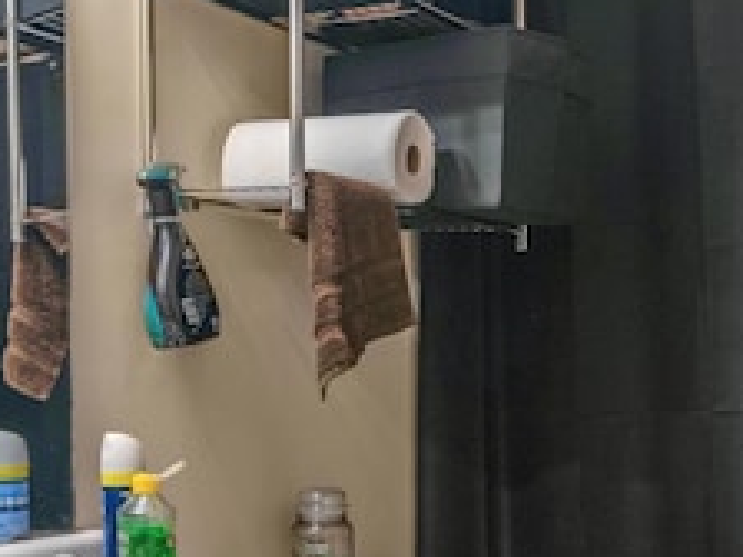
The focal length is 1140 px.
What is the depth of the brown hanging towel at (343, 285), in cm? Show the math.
Edge pixels: (313, 173), (350, 371)
Real size ≈ 25.0 cm
Size in pixels = √((350 - 313)² + (371 - 173)²) = 201 px
Depth = focal length × real size / size in pixels = 1140 × 25.0 / 201 = 141.8 cm
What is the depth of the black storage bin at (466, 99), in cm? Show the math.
Edge pixels: (323, 111), (585, 111)
Real size ≈ 37.2 cm
Size in pixels = 585 - 323 = 262 px
Depth = focal length × real size / size in pixels = 1140 × 37.2 / 262 = 161.9 cm
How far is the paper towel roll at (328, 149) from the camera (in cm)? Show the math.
Edge pixels: (219, 158), (434, 158)
Real size ≈ 27.5 cm
Size in pixels = 434 - 219 = 215 px
Depth = focal length × real size / size in pixels = 1140 × 27.5 / 215 = 145.8 cm
